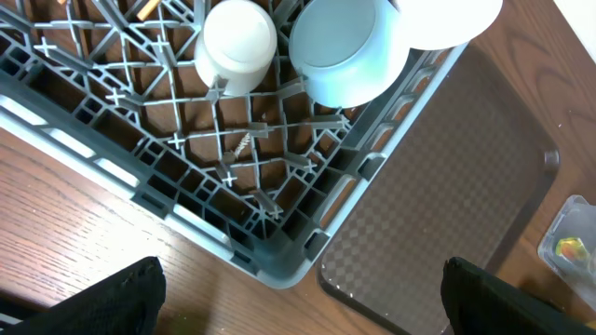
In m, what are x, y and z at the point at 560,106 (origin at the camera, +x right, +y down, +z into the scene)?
(0.449, -0.107, 0.516)

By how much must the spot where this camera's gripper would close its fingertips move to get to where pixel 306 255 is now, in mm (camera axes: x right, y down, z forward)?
(8, 52, 201)

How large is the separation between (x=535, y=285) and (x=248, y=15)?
664 millimetres

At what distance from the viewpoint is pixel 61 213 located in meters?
0.301

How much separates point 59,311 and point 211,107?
0.925 feet

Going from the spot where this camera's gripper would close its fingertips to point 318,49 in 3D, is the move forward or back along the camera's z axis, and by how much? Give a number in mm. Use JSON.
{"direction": "forward", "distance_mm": 174}

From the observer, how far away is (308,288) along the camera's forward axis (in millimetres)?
401

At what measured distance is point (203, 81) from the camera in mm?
320

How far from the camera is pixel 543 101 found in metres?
0.502

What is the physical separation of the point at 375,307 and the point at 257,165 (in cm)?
27.8

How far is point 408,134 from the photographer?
0.423m

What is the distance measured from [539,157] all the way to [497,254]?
182 millimetres

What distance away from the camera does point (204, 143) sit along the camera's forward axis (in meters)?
0.332

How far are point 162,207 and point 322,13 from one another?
8.64 inches

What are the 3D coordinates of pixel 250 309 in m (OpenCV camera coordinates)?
(-0.063, 0.177, 0.378)

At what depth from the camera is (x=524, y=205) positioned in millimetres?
517

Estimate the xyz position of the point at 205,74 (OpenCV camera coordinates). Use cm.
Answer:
(-9.2, -9.1, 29.3)

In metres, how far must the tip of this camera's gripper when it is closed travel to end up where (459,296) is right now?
0.047

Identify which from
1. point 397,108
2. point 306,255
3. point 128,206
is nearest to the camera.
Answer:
point 306,255

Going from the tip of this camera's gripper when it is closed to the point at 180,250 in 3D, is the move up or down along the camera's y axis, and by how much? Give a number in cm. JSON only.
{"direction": "down", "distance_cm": 6.0}

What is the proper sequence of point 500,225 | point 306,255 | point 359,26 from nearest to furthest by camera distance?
point 359,26
point 306,255
point 500,225

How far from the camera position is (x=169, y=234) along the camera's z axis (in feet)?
1.105

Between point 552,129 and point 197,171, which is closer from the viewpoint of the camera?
point 197,171

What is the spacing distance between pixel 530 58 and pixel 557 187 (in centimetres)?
23.9

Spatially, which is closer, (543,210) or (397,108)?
(397,108)

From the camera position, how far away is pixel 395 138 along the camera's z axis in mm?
302

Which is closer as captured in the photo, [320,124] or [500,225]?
[320,124]
